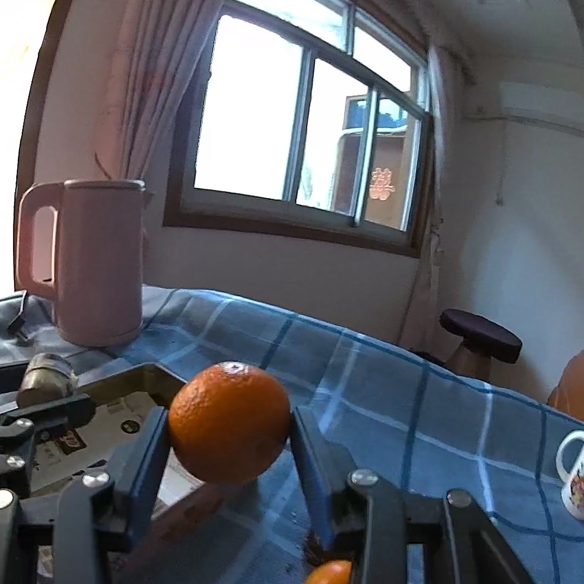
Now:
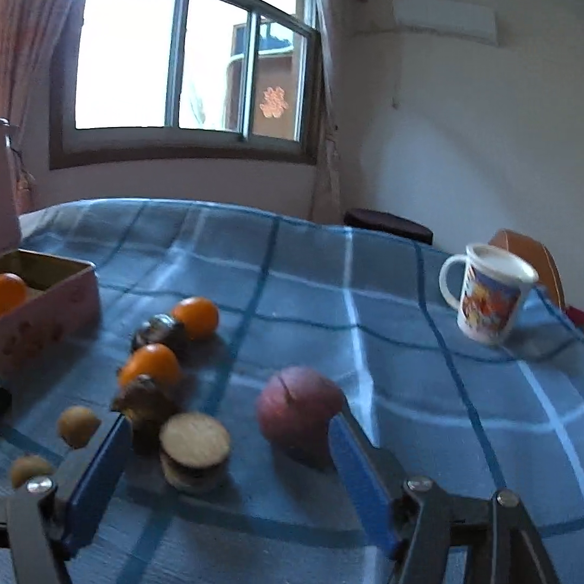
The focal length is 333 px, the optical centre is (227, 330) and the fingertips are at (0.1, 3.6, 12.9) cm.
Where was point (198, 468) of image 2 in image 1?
out of view
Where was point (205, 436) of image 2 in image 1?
out of view
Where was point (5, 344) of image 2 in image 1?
[167, 530]
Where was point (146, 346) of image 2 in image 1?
[333, 562]
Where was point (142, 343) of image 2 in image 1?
[323, 550]
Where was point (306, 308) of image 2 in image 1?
[449, 482]
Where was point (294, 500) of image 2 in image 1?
out of view
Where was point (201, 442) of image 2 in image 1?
out of view
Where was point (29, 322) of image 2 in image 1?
[195, 506]
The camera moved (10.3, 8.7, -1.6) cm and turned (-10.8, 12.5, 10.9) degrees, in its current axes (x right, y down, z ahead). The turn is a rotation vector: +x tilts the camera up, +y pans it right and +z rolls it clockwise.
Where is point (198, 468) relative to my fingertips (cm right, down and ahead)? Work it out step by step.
In image 1: out of view, so can't triangulate
Depth ≈ 14.0 cm
Right of the camera ≈ -1.3 cm
Down from the camera ≈ 6.2 cm
Offset = (right, down, depth) − fingertips = (-1.3, 6.2, 14.0) − (0.1, 3.6, 12.9) = (-1.4, 2.6, 1.1) cm
Is that point where the fingertips would close? no
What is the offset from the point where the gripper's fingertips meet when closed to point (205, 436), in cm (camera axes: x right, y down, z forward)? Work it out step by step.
In image 1: out of view, so can't triangulate
Depth ≈ 15.3 cm
Right of the camera ≈ -1.1 cm
Down from the camera ≈ 5.0 cm
Offset = (right, down, depth) − fingertips = (-1.1, 5.0, 15.3) − (0.1, 3.6, 12.9) = (-1.2, 1.4, 2.4) cm
Is that point where the fingertips would close? no
